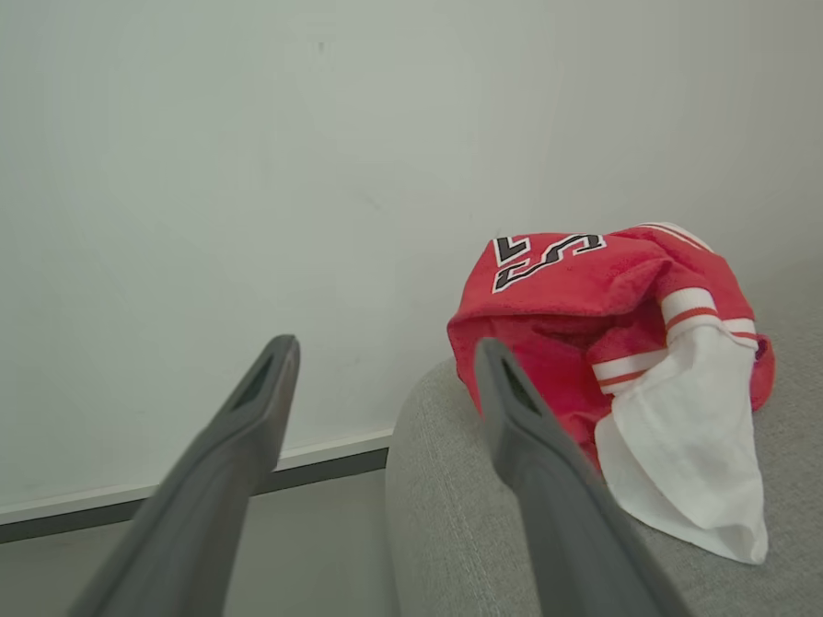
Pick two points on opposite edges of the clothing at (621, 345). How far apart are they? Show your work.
Actual span ≈ 15.3 cm
Opposite edges: (485, 250), (752, 437)
Span in pixels = √((752 − 485)² + (437 − 250)²) = 326 px
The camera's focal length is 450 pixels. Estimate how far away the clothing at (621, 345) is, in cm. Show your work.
Depth = focal length × actual span / span in pixels = 450 × 15.3 / 326 = 21.1 cm
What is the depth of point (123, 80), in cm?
44.4
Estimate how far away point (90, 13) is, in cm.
41.6
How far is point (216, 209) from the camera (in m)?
0.511
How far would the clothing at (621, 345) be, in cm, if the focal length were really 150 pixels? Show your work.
Depth = focal length × actual span / span in pixels = 150 × 15.3 / 326 = 7.0 cm
